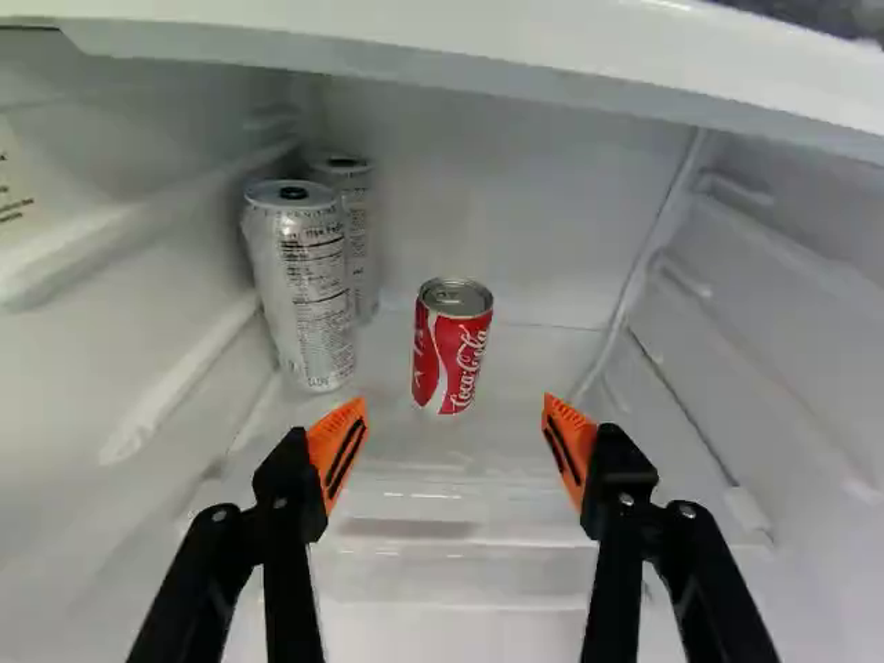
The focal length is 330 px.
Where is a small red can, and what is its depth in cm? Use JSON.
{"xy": [452, 311], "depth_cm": 22.2}
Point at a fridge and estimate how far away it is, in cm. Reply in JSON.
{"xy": [655, 176], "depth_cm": 32.3}
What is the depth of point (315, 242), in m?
0.207
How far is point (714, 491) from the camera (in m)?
0.267
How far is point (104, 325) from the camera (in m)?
0.137
